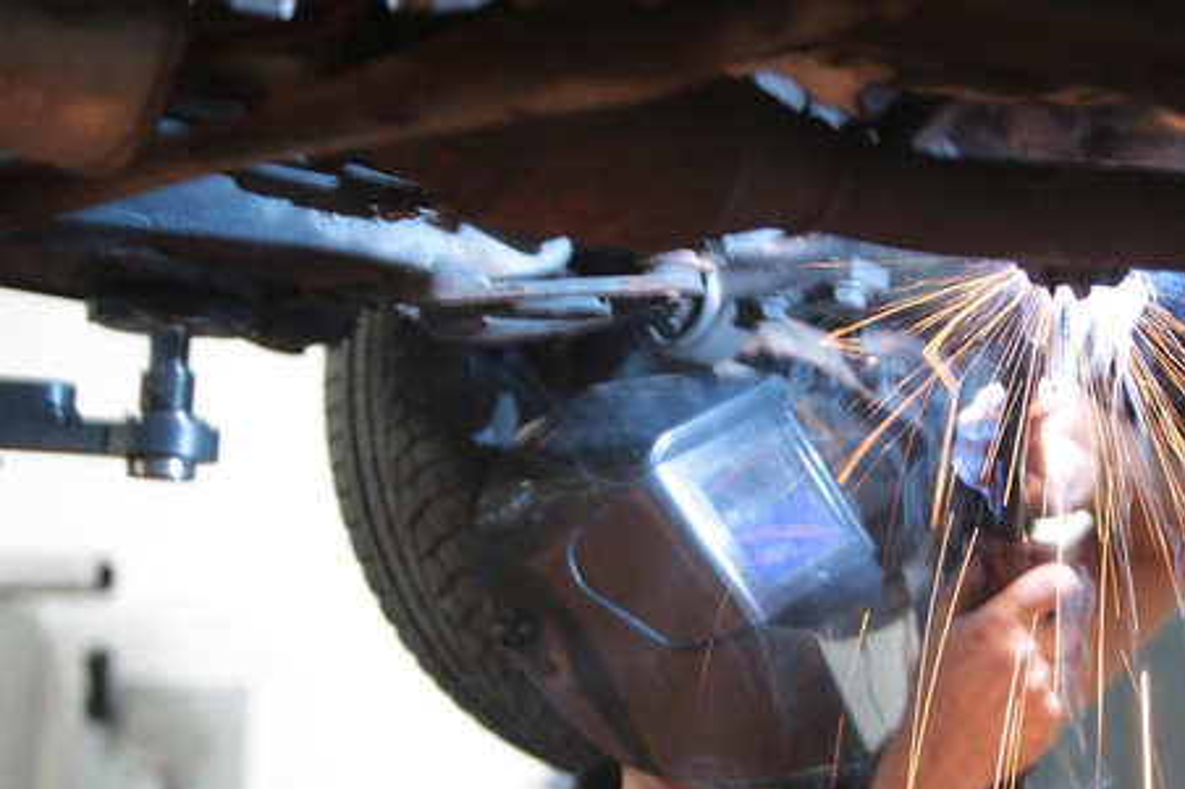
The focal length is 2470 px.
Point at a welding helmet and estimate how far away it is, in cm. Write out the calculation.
Position in the image: (714, 570)
Endpoints: (483, 512), (913, 622)
Span in the image = √((913 − 483)² + (622 − 512)²) = 444 px
Physical span ≈ 27.9 cm
Distance = focal length × physical span / span in the image = 2470 × 27.9 / 444 = 155.2 cm
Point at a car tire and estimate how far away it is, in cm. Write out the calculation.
Position in the image: (431, 517)
Endpoints: (363, 318), (504, 737)
Span in the image = √((504 − 363)² + (737 − 318)²) = 442 px
Physical span ≈ 29.8 cm
Distance = focal length × physical span / span in the image = 2470 × 29.8 / 442 = 166.5 cm
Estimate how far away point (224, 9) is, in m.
1.00
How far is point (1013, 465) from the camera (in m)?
1.45
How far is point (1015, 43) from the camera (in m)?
0.97
